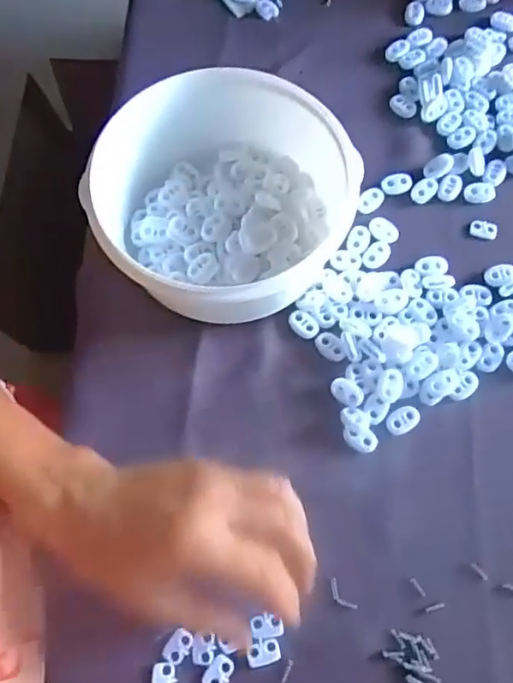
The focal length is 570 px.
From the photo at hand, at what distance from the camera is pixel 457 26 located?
0.47 m

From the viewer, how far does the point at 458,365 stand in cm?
37.2

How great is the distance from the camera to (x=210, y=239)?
1.290 feet

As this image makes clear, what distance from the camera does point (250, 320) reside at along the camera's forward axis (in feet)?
1.28

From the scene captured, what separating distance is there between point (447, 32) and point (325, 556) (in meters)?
0.42

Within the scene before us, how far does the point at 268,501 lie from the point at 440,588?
13.0 cm

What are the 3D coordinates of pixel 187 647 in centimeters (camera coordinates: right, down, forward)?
(-3.9, 17.6, 32.9)

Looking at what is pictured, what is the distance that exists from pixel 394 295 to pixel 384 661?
224mm

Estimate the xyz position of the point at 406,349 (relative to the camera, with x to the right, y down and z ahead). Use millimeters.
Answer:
(99, 5, 373)

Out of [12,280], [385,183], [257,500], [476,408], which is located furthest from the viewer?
[12,280]

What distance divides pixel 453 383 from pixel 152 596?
0.22 meters

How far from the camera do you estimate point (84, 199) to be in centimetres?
34.5

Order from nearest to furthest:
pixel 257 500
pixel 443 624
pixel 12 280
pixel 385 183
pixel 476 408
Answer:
1. pixel 257 500
2. pixel 443 624
3. pixel 476 408
4. pixel 385 183
5. pixel 12 280

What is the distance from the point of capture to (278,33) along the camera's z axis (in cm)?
48.2

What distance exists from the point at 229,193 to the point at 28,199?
0.35 m

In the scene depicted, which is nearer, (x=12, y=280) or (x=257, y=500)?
(x=257, y=500)

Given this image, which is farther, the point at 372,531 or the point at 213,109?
the point at 213,109

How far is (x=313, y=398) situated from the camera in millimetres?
380

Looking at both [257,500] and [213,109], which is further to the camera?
[213,109]

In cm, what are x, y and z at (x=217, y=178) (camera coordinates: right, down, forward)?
(-2.9, -12.1, 42.1)

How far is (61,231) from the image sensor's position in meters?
0.69

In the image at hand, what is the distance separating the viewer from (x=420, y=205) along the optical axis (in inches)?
16.59

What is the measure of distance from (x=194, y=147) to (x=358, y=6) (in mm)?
206
